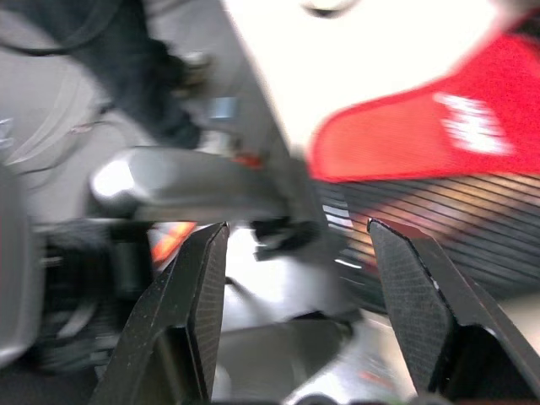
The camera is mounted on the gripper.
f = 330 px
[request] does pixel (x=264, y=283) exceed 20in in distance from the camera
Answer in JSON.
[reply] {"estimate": true}
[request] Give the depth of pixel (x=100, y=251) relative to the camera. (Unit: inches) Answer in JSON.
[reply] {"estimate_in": 11.2}
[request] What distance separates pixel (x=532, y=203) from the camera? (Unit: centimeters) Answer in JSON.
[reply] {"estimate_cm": 13.5}
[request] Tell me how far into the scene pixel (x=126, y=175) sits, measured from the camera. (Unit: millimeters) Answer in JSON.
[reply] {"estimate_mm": 352}
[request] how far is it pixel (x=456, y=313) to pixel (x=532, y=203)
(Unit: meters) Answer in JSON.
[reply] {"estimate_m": 0.106}
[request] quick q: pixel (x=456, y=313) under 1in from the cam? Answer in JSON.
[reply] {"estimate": false}
